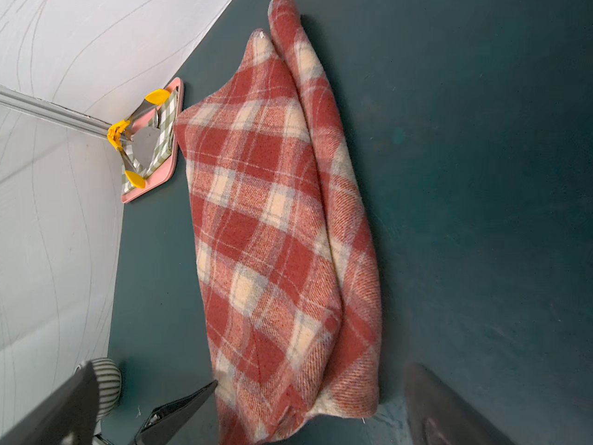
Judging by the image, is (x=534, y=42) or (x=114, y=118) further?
(x=114, y=118)

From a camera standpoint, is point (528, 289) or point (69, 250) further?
point (69, 250)

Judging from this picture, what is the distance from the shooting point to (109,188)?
79.3cm

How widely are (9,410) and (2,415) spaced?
0.042ft

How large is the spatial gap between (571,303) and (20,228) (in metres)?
0.893

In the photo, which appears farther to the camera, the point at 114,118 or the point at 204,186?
the point at 114,118

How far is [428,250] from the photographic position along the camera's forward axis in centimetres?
24.8

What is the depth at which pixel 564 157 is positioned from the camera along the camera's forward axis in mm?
209

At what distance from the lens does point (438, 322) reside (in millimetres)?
236

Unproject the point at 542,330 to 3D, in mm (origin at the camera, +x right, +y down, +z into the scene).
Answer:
(133, 55, 202)

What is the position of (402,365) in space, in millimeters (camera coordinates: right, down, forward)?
(73, 96, 246)

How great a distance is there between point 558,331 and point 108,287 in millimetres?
839

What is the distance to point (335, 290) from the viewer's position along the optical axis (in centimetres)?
26.5

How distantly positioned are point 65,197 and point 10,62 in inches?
12.07

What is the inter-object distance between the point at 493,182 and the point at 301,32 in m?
0.245

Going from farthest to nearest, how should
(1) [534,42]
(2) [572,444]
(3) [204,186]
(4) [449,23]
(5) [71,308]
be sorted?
1. (5) [71,308]
2. (3) [204,186]
3. (4) [449,23]
4. (1) [534,42]
5. (2) [572,444]

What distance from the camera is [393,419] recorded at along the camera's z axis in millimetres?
245

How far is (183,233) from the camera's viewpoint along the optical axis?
50.1cm

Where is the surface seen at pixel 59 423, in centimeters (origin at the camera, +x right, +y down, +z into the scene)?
(-6.1, 4.9, 7.2)

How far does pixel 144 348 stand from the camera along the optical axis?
53.4 cm

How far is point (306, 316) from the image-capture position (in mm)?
274

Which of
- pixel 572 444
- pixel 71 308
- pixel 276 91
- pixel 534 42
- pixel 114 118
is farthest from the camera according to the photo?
pixel 114 118

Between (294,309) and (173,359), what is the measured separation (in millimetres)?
283
